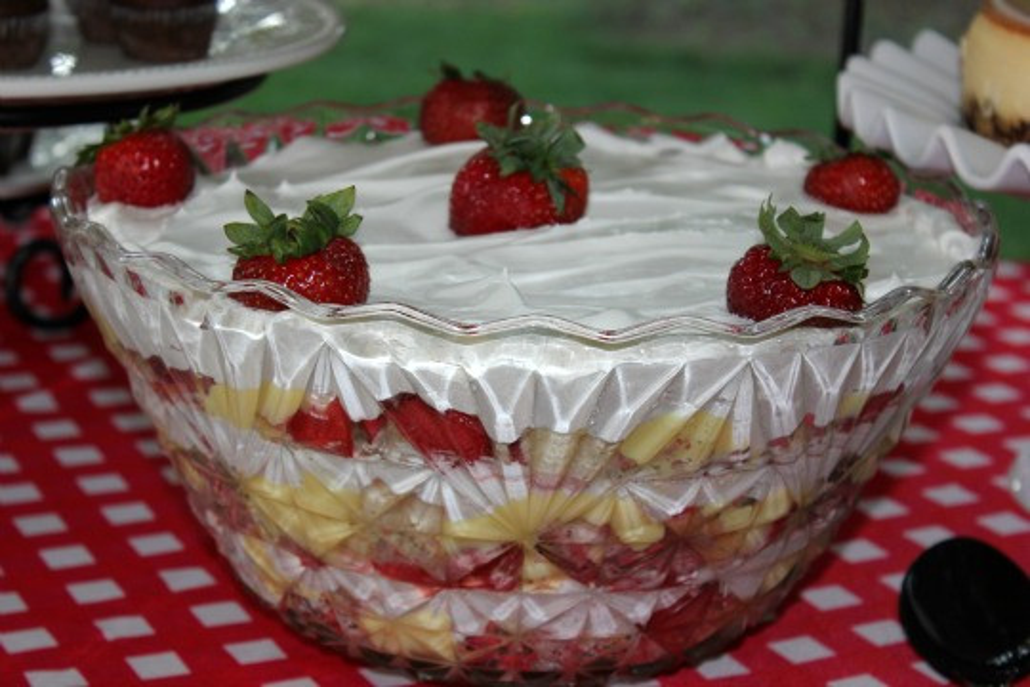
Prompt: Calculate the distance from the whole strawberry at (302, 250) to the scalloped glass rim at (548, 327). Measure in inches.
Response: Around 2.9 inches.

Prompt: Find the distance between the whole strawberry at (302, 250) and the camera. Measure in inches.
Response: Depth: 26.4 inches.

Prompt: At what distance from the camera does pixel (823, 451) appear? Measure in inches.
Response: I'd estimate 26.9 inches.

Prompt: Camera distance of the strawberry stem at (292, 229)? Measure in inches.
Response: 26.6 inches, roughly.

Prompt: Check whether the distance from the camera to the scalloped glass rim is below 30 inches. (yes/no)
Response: yes

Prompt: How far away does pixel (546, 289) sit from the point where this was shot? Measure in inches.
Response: It's 27.8 inches away.

